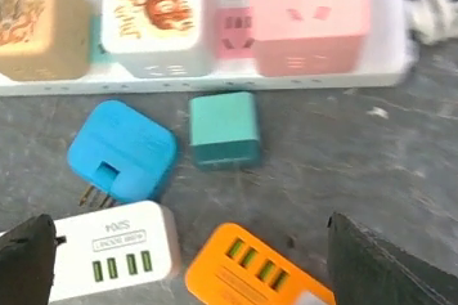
Accounting for perspective, the smaller of the blue plug and the teal charger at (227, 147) is the teal charger.
The blue plug, when compared with the teal charger in the photo, sits on the left.
